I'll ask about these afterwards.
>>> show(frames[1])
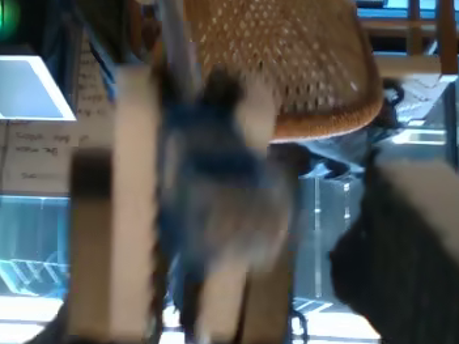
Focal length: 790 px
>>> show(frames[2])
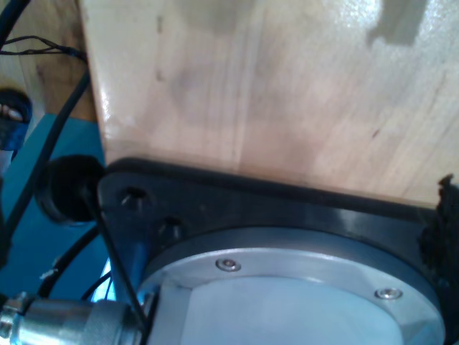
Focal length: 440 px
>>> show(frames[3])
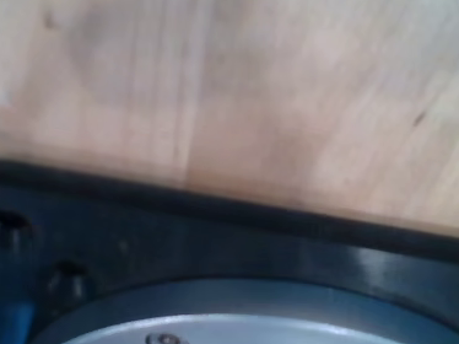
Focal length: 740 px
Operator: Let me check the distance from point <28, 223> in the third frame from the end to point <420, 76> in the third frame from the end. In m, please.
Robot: That's roughly 1.64 meters.
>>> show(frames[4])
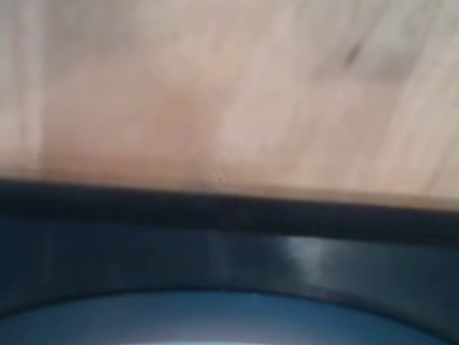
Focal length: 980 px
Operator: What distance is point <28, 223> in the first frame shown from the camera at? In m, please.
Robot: About 2.99 meters.
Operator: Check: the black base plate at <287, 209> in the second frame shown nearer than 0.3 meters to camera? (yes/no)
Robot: yes
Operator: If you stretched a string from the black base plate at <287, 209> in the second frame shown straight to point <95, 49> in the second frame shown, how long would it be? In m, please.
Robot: That's roughly 0.07 meters.
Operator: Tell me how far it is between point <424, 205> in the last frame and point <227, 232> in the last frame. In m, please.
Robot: About 0.03 meters apart.
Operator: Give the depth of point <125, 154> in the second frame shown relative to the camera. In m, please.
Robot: Maybe 0.13 meters.
